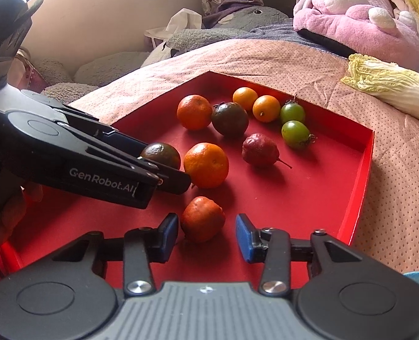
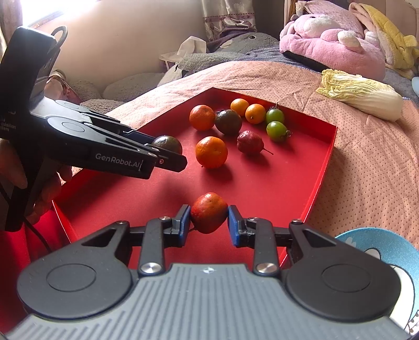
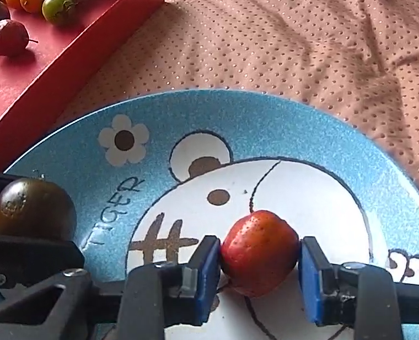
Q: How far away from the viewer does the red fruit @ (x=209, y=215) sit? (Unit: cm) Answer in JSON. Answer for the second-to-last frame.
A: {"value_cm": 13.1}
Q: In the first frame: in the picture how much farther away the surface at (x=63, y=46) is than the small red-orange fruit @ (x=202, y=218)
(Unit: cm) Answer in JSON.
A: {"value_cm": 71.8}
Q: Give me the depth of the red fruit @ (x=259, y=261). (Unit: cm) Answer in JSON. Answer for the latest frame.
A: {"value_cm": 13.2}
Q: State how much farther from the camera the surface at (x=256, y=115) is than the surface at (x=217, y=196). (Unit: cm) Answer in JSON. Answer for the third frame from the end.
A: {"value_cm": 6.0}
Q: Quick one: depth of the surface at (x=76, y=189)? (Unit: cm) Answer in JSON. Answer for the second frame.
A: {"value_cm": 22.4}
